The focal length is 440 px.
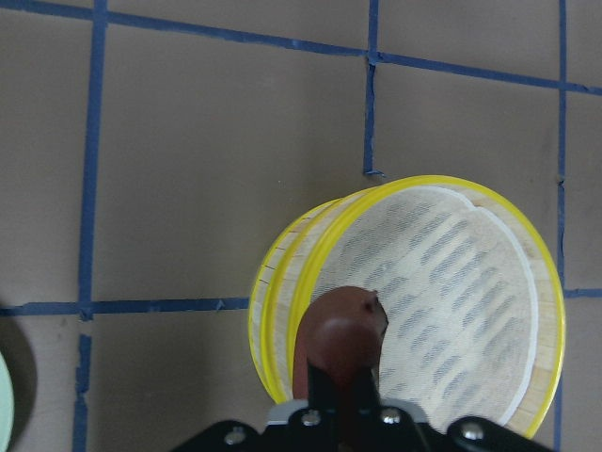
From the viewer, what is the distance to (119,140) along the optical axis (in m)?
0.360

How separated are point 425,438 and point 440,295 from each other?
9.88 inches

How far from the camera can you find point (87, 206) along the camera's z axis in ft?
1.153

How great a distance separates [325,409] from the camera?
12.2 centimetres

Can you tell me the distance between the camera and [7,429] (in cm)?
30.7

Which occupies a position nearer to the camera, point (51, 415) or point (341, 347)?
point (341, 347)

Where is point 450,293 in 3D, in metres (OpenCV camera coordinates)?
(0.117, 0.052, 0.349)

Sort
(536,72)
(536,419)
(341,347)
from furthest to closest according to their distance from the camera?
(536,72) → (536,419) → (341,347)

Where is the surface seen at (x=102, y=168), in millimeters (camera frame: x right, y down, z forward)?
(-164, -49, 356)

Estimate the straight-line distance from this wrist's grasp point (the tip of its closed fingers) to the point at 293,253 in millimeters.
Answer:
167

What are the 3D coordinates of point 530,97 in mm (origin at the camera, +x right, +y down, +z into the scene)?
(254, -146, 489)

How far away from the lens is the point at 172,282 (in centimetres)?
37.0

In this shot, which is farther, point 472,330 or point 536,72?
point 536,72

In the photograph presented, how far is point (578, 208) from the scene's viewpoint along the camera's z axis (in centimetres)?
50.7

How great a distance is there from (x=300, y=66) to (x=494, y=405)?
338 mm

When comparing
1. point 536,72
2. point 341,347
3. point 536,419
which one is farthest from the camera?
point 536,72

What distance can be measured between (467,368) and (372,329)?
238 mm

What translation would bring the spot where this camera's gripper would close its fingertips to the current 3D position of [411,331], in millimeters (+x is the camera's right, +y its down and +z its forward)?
(71, 23, 176)

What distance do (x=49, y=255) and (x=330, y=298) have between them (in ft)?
0.899

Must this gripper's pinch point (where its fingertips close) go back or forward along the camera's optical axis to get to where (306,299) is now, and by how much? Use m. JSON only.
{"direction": "forward", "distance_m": 0.115}

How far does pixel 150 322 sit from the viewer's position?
364 mm

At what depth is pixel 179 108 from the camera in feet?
1.230

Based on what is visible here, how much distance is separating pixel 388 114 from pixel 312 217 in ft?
0.520

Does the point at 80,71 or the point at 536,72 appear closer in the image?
the point at 80,71

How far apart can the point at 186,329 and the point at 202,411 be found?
0.240 ft

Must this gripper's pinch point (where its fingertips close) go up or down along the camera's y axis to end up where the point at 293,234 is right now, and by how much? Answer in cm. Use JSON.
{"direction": "up", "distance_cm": 5.1}

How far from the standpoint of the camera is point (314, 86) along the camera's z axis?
16.23 inches
